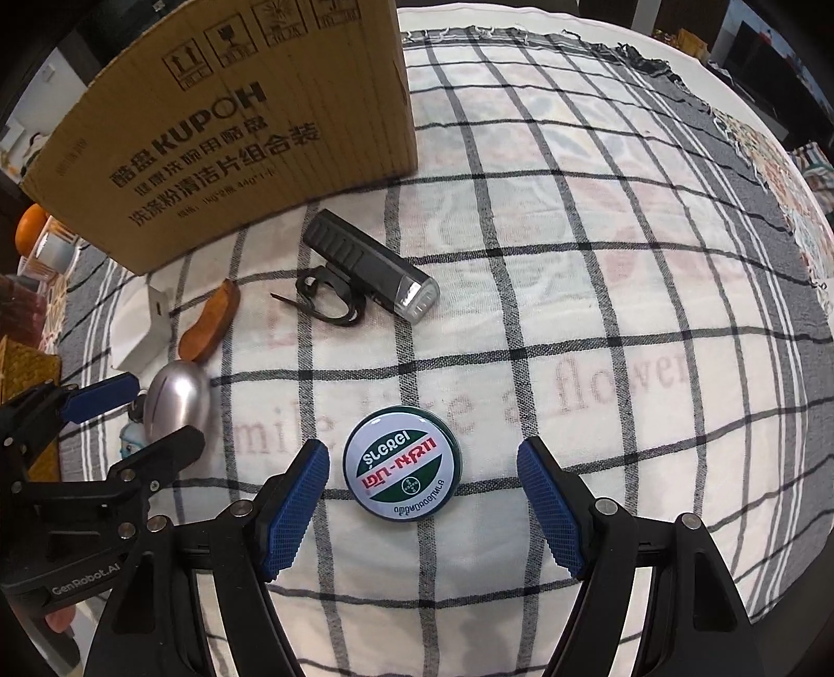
Which is closer to where the photo was taken from, the grey plaid cloth or the round badge? -> Looking at the grey plaid cloth and the round badge, what sits nearer the lens is the round badge.
What's the distance between the cardboard box @ x=241, y=111 and the grey plaid cloth @ x=629, y=311? Give it in inches. -> Straight-line distance, the cardboard box @ x=241, y=111 to the grey plaid cloth @ x=629, y=311: 8.6 inches.
What width must the gripper clear to close on the round badge? Give it in inches. -> The physical width of the round badge comes out to 1.9 inches.
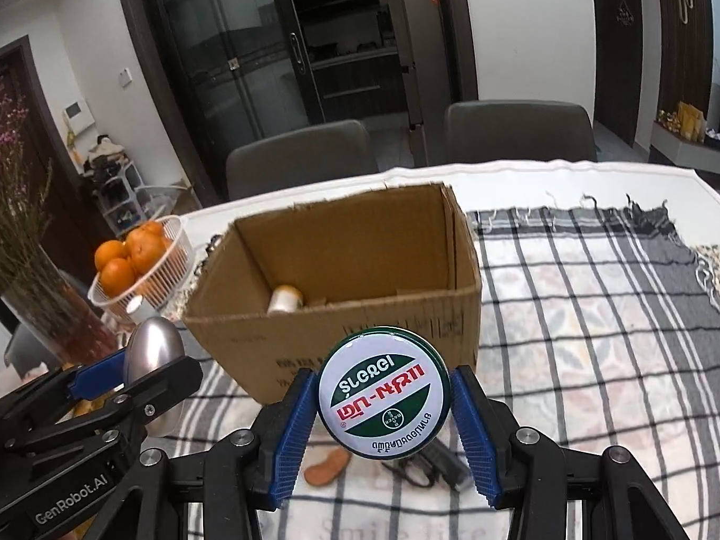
Which is closer to where the photo was taken from, the round green-and-white tin or the box? -> Looking at the round green-and-white tin and the box, what sits nearer the lens is the round green-and-white tin.
What's the distance between the box @ x=387, y=257 and the round green-and-white tin @ x=384, y=385? Give it in inches. -> Straight-line distance, the box @ x=387, y=257 to the round green-and-white tin @ x=384, y=385: 10.3 inches.
What width must the gripper clear to close on the round green-and-white tin? Give it in inches. -> The physical width of the round green-and-white tin comes out to 1.8 inches.
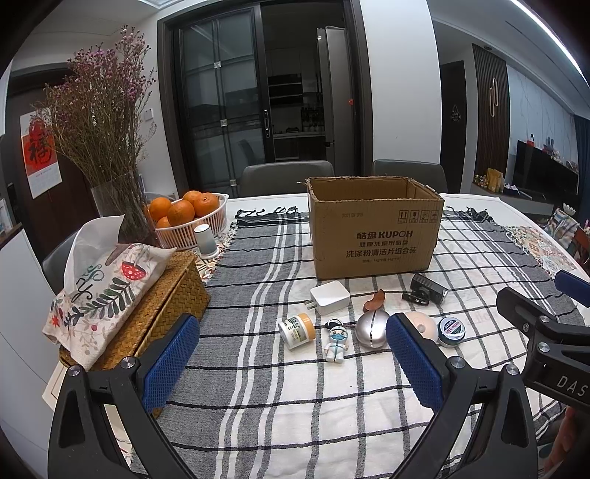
Which is closer to where the photo was taken from, the masked figurine or the white charger? -> Looking at the masked figurine and the white charger, what sits nearer the lens is the masked figurine.
What's the distance between the white charger @ x=330, y=296 and the small jar @ x=298, y=330? Give it in inches. -> Straight-line distance, the white charger @ x=330, y=296 to the small jar @ x=298, y=330: 3.5 inches.
What width must the gripper clear to close on the small jar @ x=298, y=330? Give it in inches. -> The physical width of the small jar @ x=298, y=330 comes out to 1.7 inches.
